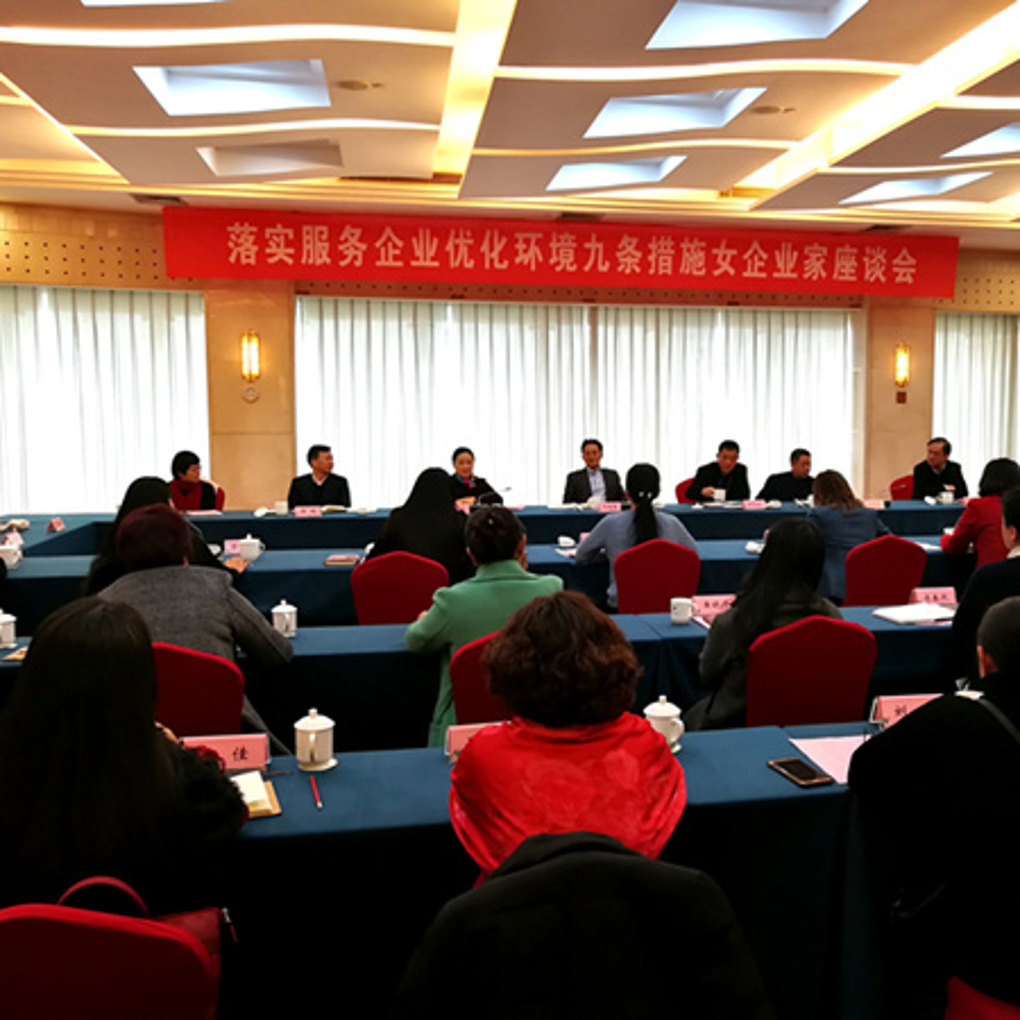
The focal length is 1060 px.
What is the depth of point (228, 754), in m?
2.385
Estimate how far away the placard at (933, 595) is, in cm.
451.9
